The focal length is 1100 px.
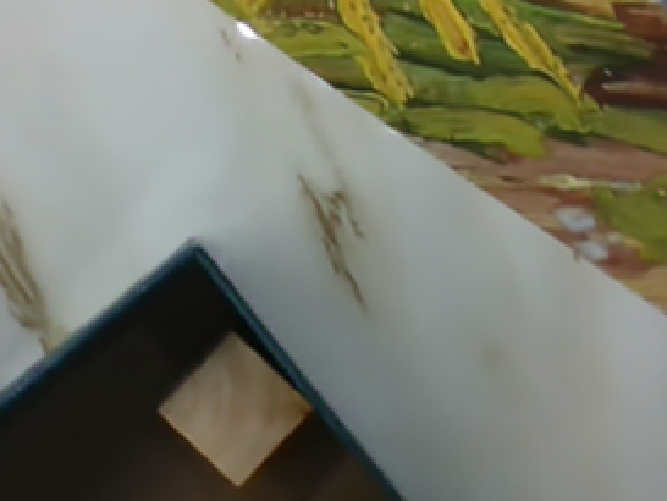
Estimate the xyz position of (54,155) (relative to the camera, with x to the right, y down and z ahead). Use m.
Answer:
(-0.082, -0.028, 0.319)

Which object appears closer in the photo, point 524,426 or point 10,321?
point 10,321

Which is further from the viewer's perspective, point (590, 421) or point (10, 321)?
point (590, 421)

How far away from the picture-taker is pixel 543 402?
0.341m

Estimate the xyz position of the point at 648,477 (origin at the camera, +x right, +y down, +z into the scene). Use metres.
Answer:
(0.093, 0.068, 0.346)

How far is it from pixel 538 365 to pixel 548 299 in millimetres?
20

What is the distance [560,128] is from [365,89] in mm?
59

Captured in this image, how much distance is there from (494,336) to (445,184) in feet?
0.156

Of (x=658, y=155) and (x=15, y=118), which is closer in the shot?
(x=15, y=118)

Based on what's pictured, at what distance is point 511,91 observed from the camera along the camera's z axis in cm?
33.8

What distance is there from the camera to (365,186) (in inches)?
13.08

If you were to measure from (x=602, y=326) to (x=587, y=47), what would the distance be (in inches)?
3.27

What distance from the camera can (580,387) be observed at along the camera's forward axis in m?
0.343

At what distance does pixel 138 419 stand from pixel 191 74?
0.103m

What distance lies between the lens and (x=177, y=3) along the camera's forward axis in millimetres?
323

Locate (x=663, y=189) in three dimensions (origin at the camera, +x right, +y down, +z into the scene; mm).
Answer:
(97, -18, 345)

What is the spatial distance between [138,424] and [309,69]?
0.383 ft

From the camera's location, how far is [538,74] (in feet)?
1.113

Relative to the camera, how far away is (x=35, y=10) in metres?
0.317

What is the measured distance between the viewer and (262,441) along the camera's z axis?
297 mm

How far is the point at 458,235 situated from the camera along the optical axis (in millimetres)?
336
